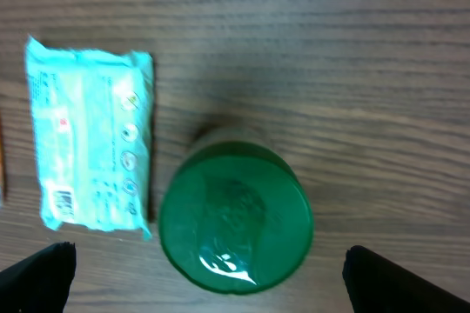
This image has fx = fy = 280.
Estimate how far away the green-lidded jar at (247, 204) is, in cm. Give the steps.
Actual span ≈ 5.9 cm
Edge pixels: (171, 263), (291, 172)
Span in the image = √((291 − 171)² + (263 − 172)²) = 151 px
Distance = focal length × actual span ÷ span in the image = 280 × 5.9 ÷ 151 = 10.9 cm
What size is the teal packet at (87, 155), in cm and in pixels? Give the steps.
Actual span ≈ 11.8 cm
Edge pixels: (86, 226), (89, 49)
Span in the image = √((89 − 86)² + (226 − 49)²) = 177 px
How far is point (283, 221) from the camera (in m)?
0.10
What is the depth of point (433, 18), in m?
0.17
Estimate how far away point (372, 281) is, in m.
0.08
